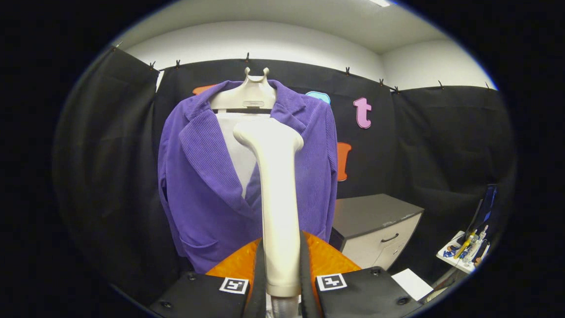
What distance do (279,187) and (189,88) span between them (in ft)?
4.077

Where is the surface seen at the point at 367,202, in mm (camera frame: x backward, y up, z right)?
(-710, -245, 438)

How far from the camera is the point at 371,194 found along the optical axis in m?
1.243

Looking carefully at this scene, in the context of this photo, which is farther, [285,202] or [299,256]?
[285,202]

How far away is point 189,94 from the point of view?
0.939 metres

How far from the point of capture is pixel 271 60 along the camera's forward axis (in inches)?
41.78

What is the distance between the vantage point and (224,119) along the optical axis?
339mm

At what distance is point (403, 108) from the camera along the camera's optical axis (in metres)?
1.231

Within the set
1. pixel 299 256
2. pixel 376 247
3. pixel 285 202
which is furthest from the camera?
pixel 376 247

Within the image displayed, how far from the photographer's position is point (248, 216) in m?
0.309

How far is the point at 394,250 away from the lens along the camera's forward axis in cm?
51.1

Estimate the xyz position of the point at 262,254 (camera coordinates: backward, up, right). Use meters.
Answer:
(-0.094, -0.077, -0.015)

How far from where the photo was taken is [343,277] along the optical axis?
56 millimetres

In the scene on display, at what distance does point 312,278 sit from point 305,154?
314 mm

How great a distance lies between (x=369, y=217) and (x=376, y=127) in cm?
106.8

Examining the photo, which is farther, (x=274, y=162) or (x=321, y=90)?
(x=321, y=90)

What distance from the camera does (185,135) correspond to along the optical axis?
28.8cm

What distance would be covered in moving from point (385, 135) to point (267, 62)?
49.74 inches

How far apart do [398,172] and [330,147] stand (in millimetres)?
1345

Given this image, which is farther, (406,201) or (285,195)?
(406,201)

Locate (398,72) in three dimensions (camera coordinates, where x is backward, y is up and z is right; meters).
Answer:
(-1.567, 1.559, 1.726)

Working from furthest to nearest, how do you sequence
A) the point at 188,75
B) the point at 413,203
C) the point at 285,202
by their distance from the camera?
the point at 413,203 > the point at 188,75 > the point at 285,202

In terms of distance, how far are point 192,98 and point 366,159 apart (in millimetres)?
1304
